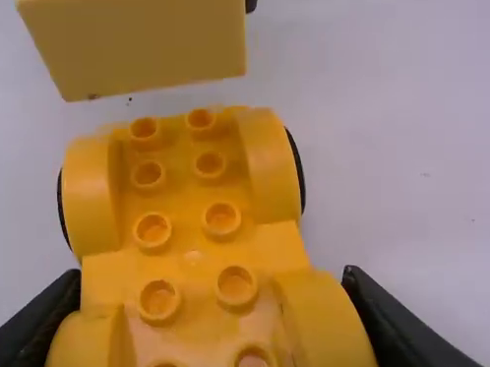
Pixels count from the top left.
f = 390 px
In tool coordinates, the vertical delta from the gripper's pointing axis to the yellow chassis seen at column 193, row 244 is 1.6 centimetres up.
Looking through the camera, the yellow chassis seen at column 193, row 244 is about 8.7 centimetres away.
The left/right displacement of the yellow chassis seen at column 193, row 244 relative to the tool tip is 0.4 centimetres left.
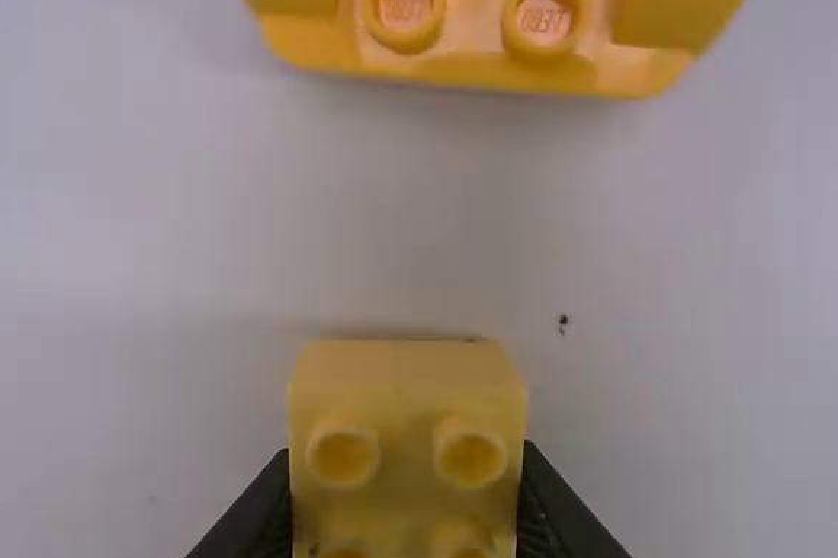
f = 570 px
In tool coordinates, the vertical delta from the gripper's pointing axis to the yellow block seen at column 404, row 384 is 2.6 centimetres up.
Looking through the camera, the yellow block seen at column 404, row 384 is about 7.5 centimetres away.
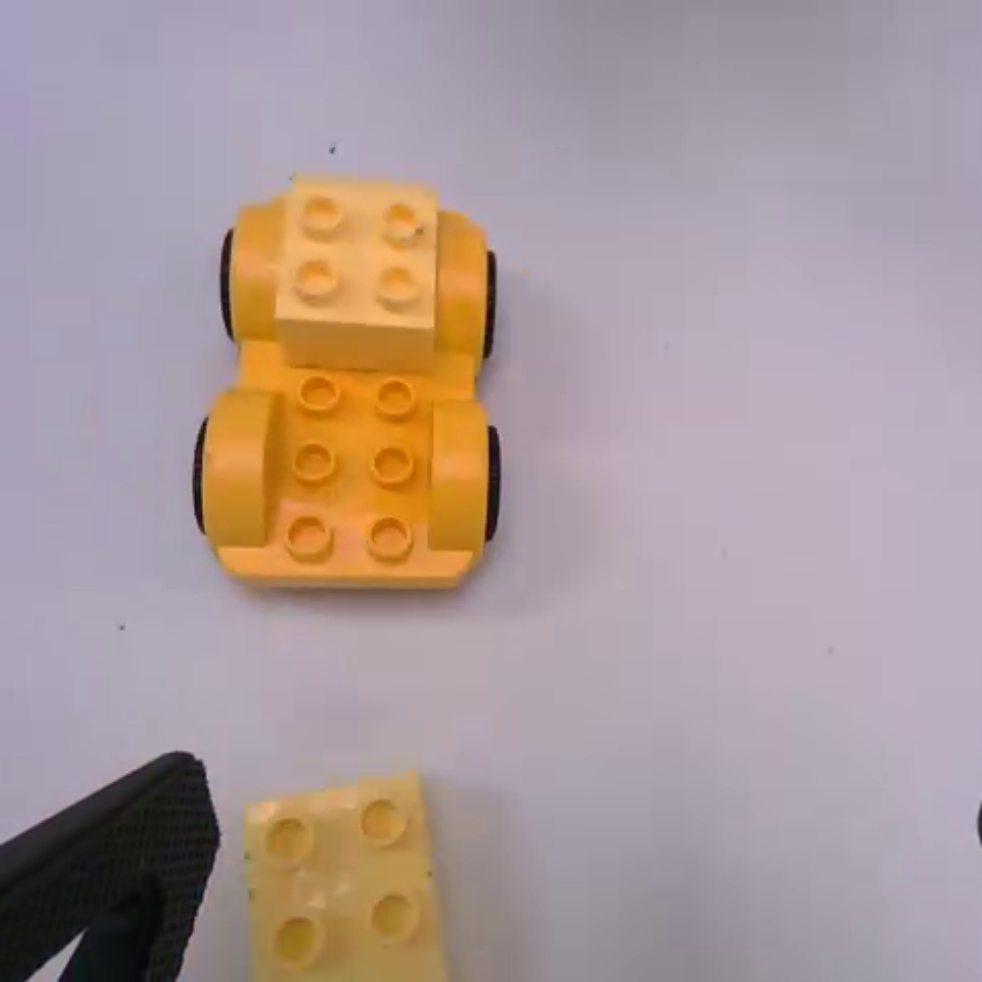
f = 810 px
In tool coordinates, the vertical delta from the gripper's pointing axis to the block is 5.0 centimetres down.
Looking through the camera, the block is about 14.2 centimetres away.
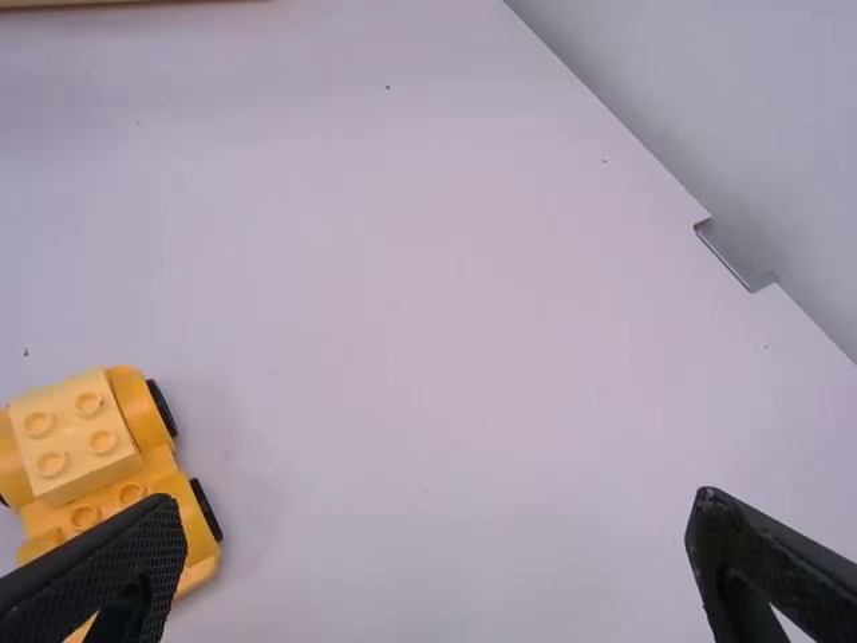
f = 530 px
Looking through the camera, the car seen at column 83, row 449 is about 18.1 centimetres away.
